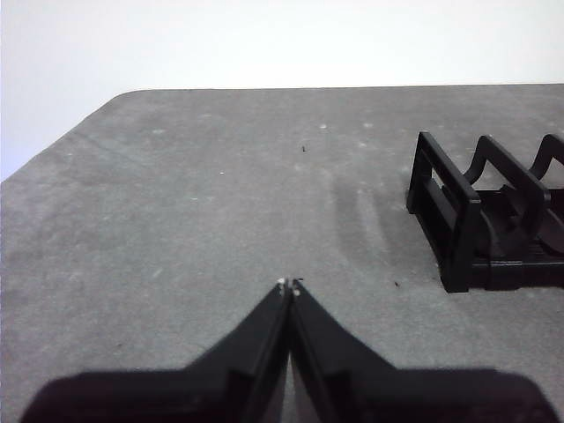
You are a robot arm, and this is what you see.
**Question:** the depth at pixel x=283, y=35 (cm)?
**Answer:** Around 70.7 centimeters

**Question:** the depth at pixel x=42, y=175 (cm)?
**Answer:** Around 46.7 centimeters

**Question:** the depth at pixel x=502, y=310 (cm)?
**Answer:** Around 28.3 centimeters

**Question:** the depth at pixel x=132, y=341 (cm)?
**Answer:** Around 26.5 centimeters

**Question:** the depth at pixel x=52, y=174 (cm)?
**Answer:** Around 46.8 centimeters

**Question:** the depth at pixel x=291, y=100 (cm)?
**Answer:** Around 68.6 centimeters

